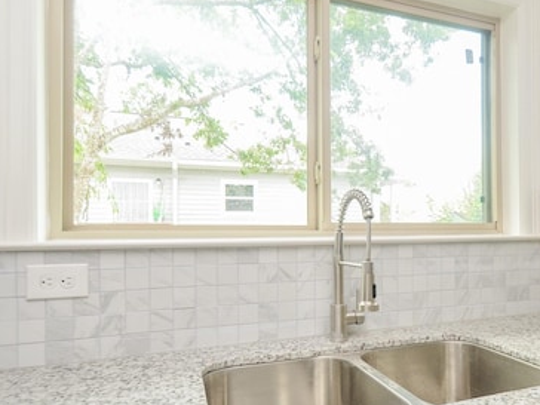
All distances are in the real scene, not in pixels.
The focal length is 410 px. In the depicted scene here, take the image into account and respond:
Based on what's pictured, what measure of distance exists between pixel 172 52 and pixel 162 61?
0.04 metres

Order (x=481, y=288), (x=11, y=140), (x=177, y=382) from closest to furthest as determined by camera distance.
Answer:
(x=177, y=382), (x=11, y=140), (x=481, y=288)

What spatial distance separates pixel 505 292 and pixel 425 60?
95 cm

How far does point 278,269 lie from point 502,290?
0.85 metres

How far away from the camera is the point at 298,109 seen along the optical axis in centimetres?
140

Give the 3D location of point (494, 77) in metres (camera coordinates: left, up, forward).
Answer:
(-0.93, 0.51, 1.55)

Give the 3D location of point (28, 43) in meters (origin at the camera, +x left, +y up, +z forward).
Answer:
(0.58, 0.39, 1.14)

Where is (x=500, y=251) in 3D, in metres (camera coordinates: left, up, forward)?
(-0.86, -0.18, 1.38)

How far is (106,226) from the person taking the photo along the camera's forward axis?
4.15ft

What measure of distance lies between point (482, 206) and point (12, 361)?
159cm

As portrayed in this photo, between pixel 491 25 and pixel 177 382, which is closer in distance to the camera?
pixel 177 382

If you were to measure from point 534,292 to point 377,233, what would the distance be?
26.6 inches

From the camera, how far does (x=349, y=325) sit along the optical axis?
1.26 meters

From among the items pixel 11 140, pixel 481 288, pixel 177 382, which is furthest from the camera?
pixel 481 288

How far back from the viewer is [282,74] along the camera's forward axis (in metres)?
1.41

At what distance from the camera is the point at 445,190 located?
1.52m

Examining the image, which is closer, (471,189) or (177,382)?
(177,382)

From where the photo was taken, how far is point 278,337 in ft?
3.98

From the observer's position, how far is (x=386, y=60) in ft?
4.90

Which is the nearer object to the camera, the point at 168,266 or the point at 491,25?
the point at 168,266

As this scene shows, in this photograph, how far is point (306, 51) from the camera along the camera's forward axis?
1.42 m

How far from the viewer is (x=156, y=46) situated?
4.37ft

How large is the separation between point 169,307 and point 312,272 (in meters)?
0.41
